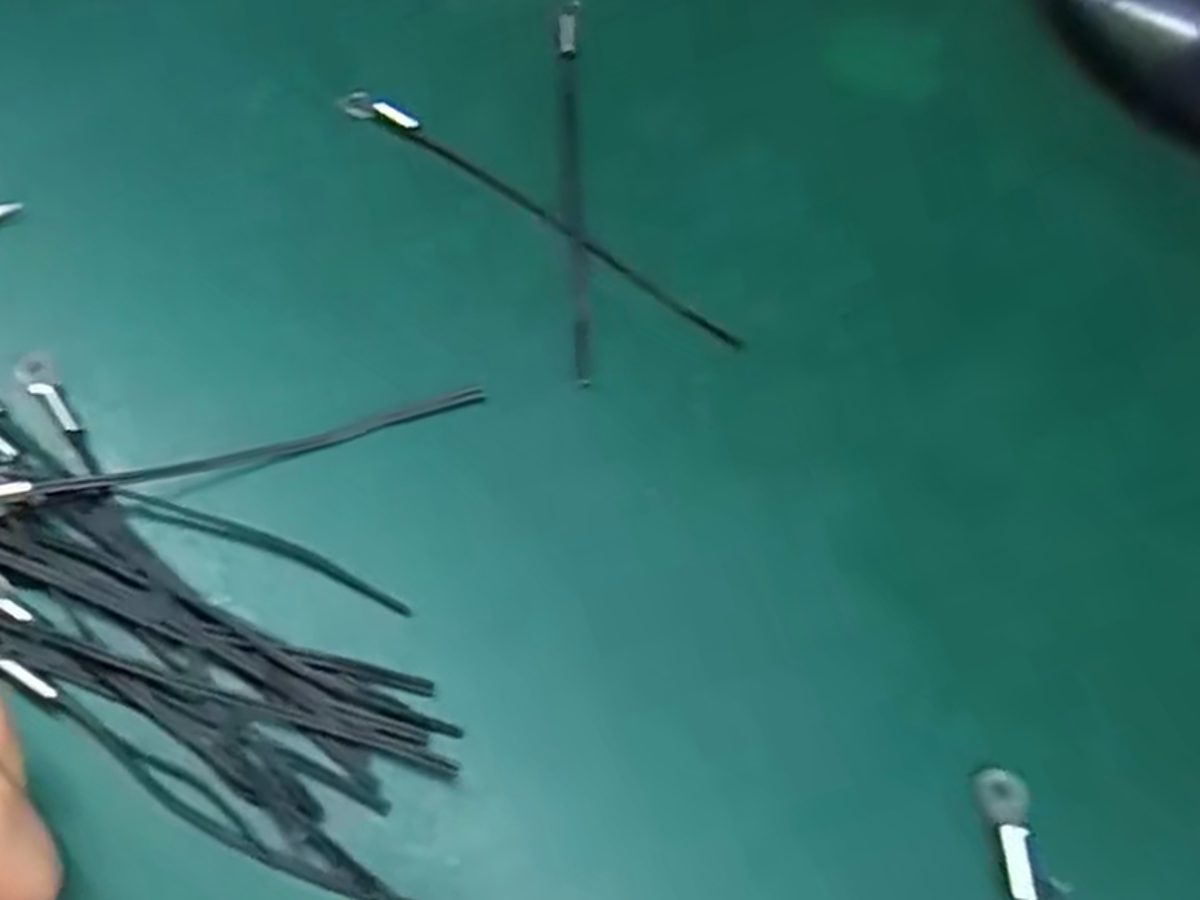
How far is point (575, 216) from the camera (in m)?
0.302
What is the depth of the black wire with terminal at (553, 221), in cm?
30.0
